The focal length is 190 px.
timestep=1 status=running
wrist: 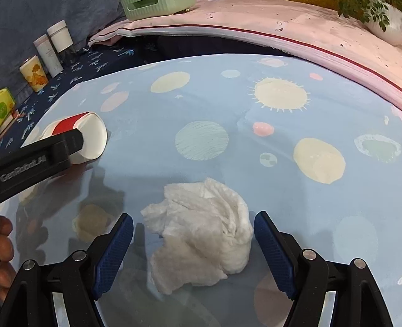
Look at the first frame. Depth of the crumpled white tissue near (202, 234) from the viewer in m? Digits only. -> 0.093
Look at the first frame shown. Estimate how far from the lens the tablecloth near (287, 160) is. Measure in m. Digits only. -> 0.142
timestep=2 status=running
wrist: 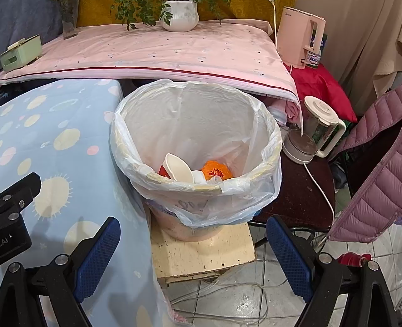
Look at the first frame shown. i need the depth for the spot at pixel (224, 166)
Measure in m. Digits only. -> 0.148
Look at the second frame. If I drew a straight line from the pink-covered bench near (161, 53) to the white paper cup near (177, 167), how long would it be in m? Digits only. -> 0.305
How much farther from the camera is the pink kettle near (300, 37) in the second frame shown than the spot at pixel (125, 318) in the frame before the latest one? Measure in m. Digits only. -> 0.453
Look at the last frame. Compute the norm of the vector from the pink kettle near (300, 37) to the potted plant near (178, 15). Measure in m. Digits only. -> 0.467
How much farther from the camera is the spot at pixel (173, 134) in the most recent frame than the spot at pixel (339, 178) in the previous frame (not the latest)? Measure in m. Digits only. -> 0.295
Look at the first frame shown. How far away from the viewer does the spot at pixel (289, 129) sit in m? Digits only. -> 0.160
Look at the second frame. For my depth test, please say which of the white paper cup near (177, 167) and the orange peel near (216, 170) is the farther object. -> orange peel
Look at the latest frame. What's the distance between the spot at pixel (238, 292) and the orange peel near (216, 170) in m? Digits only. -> 0.660
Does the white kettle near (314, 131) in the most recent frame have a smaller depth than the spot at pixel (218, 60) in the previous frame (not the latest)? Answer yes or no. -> no
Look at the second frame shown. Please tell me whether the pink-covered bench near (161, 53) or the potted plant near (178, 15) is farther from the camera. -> potted plant
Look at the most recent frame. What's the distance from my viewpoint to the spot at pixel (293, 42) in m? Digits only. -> 0.566
